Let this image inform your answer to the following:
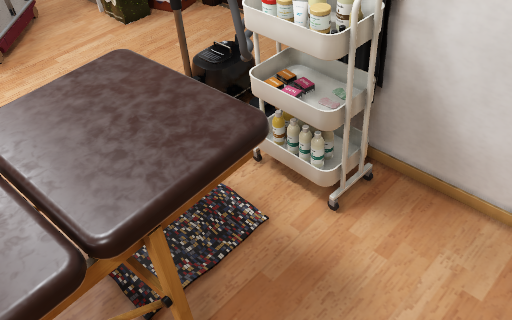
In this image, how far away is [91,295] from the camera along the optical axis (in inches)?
64.37

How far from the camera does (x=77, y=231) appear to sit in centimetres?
97.5

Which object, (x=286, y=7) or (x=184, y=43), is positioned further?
(x=184, y=43)

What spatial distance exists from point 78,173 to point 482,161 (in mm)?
1381

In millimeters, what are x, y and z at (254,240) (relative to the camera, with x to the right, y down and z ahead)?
(-6, 313, 1759)

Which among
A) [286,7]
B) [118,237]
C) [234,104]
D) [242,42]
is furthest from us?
[242,42]

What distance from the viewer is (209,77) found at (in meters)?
2.269

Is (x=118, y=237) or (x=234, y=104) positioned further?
(x=234, y=104)

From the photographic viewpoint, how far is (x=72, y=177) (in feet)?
3.593

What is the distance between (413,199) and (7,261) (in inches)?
58.23

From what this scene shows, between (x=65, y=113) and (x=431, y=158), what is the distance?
136.5cm

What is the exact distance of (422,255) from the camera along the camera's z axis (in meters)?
1.649

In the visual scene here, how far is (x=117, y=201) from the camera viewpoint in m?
1.023

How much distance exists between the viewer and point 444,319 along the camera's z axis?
146.4cm

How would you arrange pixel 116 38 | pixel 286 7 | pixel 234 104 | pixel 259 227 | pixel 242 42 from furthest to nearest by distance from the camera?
pixel 116 38 → pixel 242 42 → pixel 259 227 → pixel 286 7 → pixel 234 104

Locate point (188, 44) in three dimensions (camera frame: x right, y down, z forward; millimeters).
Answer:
(-447, -765, 2992)

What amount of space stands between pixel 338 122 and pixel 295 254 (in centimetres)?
51.9

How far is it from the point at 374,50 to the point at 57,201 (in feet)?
3.475

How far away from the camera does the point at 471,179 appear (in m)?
1.736

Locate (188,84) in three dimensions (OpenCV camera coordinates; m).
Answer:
(-0.204, -0.228, 1.362)

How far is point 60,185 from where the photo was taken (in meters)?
1.077

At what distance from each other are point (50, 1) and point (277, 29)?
300.5 cm

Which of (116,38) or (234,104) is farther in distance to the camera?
(116,38)
